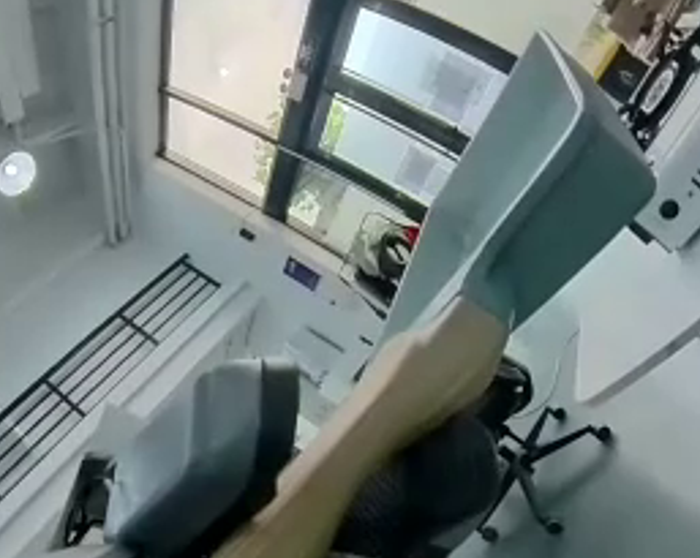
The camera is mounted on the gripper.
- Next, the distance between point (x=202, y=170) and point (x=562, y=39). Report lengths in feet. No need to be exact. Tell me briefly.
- Roughly 13 feet in a straight line.
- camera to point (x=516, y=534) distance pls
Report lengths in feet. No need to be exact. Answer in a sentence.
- I'd say 5 feet.
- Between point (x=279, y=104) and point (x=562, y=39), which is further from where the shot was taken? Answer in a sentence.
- It would be point (x=279, y=104).
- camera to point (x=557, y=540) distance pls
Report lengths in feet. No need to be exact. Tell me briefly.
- Approximately 4 feet.
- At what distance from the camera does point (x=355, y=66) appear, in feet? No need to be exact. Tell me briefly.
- About 12 feet.
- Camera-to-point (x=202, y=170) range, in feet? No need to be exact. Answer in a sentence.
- The depth is 16 feet.
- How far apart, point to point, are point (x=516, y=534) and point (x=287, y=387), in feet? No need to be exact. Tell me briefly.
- 6 feet
